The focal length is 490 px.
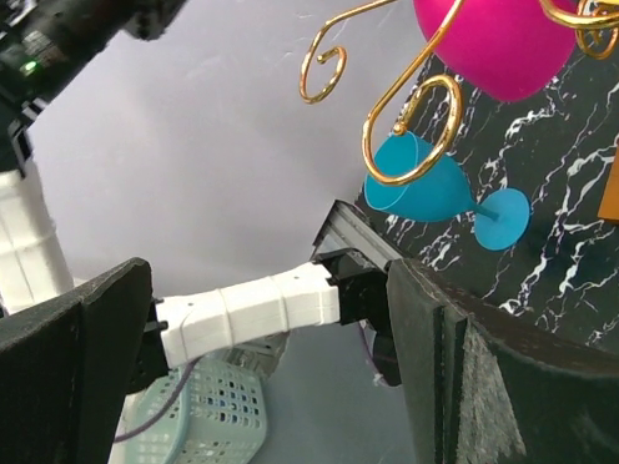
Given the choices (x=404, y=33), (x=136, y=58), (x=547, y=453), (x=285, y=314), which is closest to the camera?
(x=547, y=453)

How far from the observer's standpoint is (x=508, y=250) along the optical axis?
0.546 metres

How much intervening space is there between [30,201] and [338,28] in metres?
0.539

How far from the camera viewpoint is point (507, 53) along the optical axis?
0.321 m

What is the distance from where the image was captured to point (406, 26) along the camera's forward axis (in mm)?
786

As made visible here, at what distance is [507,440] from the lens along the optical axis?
0.242ft

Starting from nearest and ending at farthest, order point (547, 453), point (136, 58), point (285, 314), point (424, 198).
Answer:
point (547, 453) → point (424, 198) → point (285, 314) → point (136, 58)

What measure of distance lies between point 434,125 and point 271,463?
0.605 m

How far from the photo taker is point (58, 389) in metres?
0.087

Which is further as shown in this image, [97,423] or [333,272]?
[333,272]

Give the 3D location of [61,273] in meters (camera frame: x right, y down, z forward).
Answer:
(-0.221, 0.037, 0.431)

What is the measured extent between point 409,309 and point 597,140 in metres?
0.466

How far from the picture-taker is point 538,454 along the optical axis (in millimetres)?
67

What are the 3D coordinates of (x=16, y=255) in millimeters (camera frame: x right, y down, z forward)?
(-241, 19, 396)

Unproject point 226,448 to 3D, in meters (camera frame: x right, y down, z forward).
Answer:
(-0.138, 0.359, 0.823)

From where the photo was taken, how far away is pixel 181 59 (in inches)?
27.41

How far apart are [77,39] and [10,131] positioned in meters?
0.088

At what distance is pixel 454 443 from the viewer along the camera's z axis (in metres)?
0.095

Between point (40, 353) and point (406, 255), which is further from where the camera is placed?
point (406, 255)

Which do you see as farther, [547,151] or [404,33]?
[404,33]

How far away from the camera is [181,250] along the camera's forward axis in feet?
2.709

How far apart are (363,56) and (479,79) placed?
1.559 feet

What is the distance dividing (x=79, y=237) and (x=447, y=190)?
57.0cm
